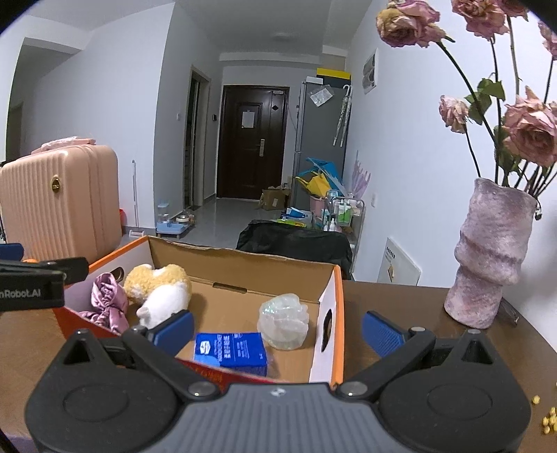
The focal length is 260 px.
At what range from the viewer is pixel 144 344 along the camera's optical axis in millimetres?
74

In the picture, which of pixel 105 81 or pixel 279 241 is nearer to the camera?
pixel 279 241

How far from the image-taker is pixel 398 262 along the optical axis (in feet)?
3.776

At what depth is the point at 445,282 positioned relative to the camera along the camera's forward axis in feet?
2.524

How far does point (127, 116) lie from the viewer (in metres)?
2.133

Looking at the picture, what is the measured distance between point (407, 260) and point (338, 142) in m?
2.009

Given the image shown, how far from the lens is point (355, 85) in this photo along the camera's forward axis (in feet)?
7.314

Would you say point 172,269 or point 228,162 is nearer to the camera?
point 172,269

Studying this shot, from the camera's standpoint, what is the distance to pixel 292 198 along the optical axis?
3021mm

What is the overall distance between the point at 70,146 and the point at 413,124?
4.356 feet

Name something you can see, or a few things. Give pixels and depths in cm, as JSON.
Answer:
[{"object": "brown table", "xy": [400, 300], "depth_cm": 42.4}]

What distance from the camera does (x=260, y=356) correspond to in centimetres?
24.8

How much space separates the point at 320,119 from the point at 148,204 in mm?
2078

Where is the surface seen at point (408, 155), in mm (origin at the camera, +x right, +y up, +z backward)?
(644, 476, -1113)

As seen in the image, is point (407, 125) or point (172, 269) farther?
point (407, 125)

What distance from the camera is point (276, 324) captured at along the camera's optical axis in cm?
28.0

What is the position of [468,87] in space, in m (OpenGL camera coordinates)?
(0.224, 0.194, -0.197)

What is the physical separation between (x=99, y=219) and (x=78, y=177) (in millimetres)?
93
